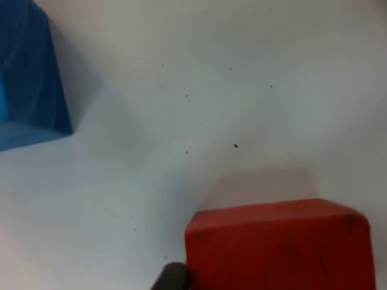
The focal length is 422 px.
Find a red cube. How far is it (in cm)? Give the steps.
Pixel: (281, 266)
Opposite edges: (190, 275), (373, 264)
Size in the image = √((373 - 190)² + (275 - 264)²) = 183 px
Actual size ≈ 4.9 cm
Depth = focal length × actual size / size in the image = 422 × 4.9 / 183 = 11.3 cm
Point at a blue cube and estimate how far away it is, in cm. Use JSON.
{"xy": [17, 77], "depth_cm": 12.6}
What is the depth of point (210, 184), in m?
0.16
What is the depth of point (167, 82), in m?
0.16
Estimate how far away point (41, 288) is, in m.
0.16
